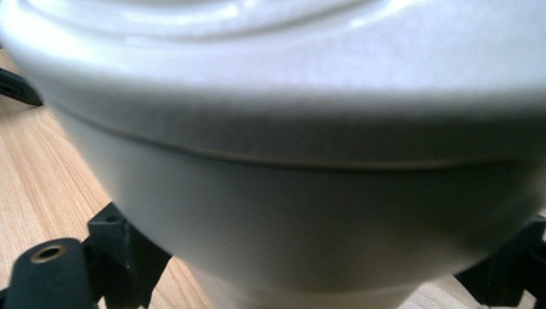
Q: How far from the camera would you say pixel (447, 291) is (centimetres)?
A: Close to 13.9cm.
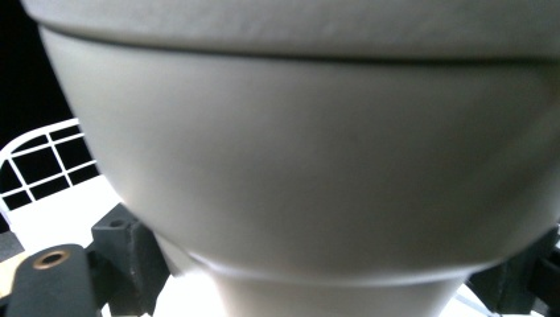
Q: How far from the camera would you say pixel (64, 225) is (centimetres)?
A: Close to 19.1cm.
